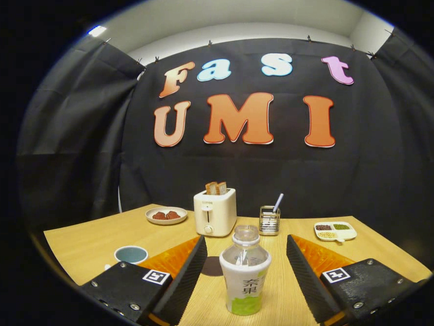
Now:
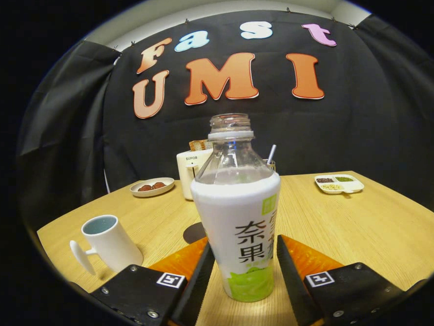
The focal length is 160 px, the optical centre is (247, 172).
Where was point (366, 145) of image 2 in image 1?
[369, 191]
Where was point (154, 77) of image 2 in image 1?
[175, 106]
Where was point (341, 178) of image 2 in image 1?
[339, 225]
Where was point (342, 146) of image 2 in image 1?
[345, 193]
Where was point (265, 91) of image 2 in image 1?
[280, 137]
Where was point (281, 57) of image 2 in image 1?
[299, 100]
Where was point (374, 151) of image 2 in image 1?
[376, 196]
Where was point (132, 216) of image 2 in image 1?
[147, 242]
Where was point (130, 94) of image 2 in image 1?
[151, 117]
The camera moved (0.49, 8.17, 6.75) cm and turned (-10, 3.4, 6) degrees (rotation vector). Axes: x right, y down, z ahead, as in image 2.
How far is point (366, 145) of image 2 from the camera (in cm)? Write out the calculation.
Match in image 1: (369, 191)
Lens distortion: too large to triangulate
Depth: about 61.3 cm
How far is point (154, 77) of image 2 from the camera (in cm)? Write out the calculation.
Match in image 1: (175, 106)
Lens distortion: too large to triangulate
Depth: about 63.4 cm
